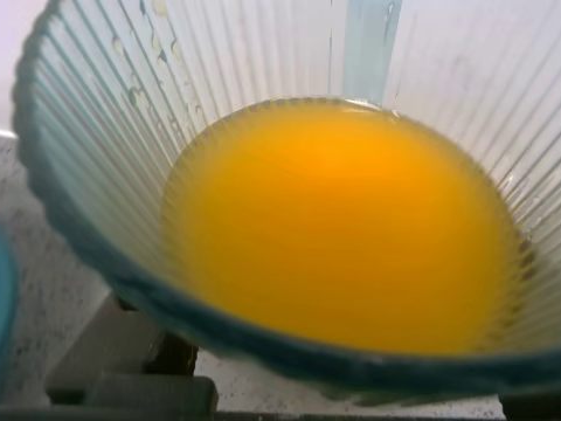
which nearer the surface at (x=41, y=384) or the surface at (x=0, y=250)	the surface at (x=0, y=250)
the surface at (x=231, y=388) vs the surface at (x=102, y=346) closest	the surface at (x=102, y=346)
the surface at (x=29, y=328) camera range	212 millimetres
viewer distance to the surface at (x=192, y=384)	65 millimetres
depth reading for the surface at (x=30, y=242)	244 millimetres
